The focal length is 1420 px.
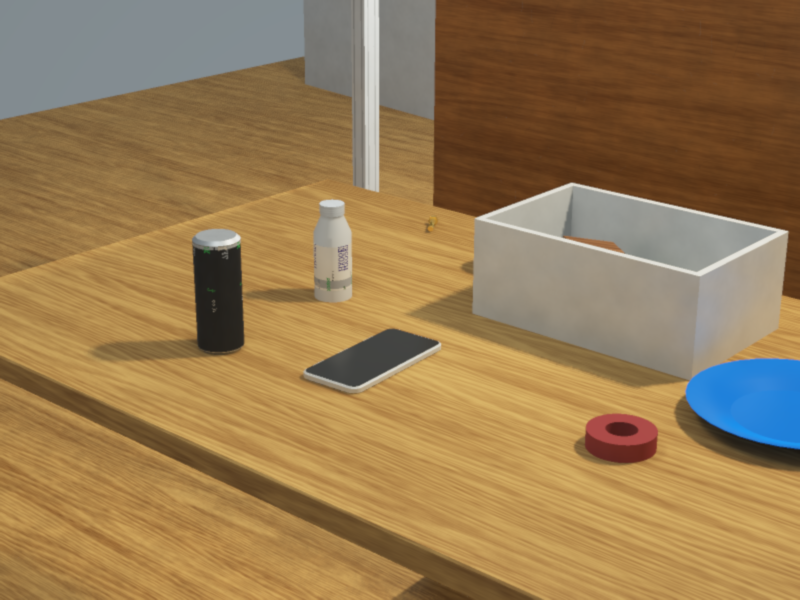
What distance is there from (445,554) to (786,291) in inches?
41.58

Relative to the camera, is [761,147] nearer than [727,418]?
No

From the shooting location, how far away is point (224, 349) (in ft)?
5.200

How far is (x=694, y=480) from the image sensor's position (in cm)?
131.8

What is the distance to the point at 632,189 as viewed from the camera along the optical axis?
2210mm

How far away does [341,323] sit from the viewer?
5.513 ft

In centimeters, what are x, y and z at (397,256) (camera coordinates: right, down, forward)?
(-0.3, -5.8, 190.6)

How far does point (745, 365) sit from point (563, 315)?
215mm

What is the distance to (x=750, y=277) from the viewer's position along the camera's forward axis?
1.579 m

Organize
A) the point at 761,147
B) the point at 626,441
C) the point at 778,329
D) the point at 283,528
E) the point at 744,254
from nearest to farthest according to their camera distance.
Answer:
the point at 626,441
the point at 744,254
the point at 778,329
the point at 761,147
the point at 283,528

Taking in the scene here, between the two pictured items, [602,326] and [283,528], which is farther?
[283,528]

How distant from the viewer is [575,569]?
46.16 inches

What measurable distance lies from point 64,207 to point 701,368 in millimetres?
3796

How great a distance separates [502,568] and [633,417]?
0.947 feet

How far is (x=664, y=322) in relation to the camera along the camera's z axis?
5.022 feet

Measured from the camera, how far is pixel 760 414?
4.728ft

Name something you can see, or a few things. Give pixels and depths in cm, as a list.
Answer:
- bottle (332, 254): 172.3 cm

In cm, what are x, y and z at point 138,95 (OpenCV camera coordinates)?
(-122.7, -95.9, 665.3)
